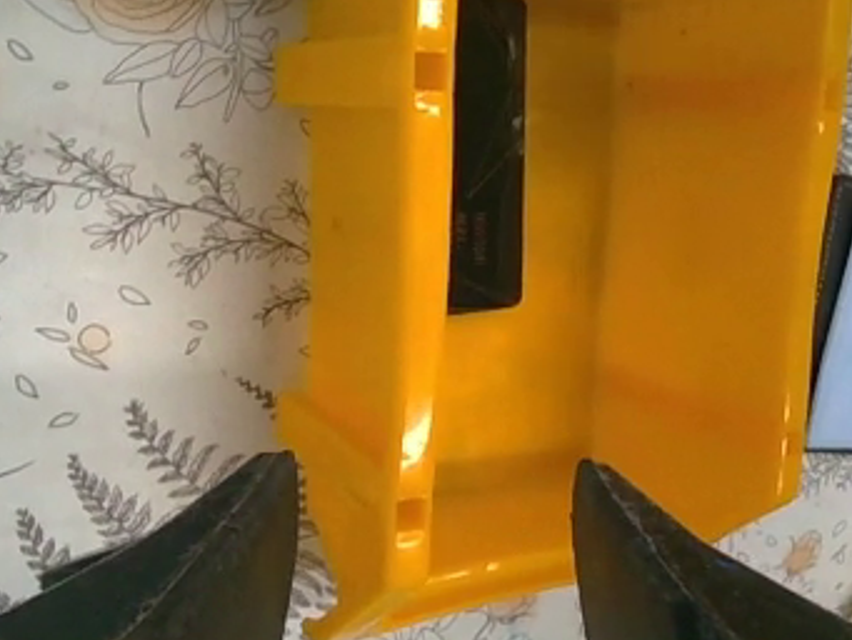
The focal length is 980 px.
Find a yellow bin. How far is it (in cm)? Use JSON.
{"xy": [688, 41], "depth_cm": 26.3}
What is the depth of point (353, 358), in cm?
22.3
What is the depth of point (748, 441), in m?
0.267
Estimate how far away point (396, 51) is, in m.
0.184
